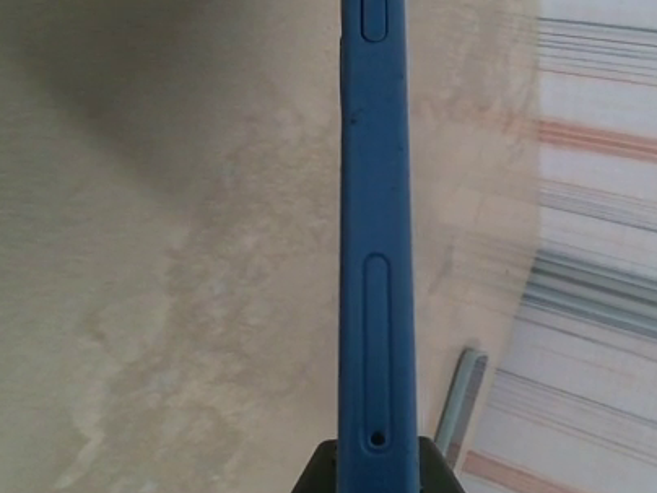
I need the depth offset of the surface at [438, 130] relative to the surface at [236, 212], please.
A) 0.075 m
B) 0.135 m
B
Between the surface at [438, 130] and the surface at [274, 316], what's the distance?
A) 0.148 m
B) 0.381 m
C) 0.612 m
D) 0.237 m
A
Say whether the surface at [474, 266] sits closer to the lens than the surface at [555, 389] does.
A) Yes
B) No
A
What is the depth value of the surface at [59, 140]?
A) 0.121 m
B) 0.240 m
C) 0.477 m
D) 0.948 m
A
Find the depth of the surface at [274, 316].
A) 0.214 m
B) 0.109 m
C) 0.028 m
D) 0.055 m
A
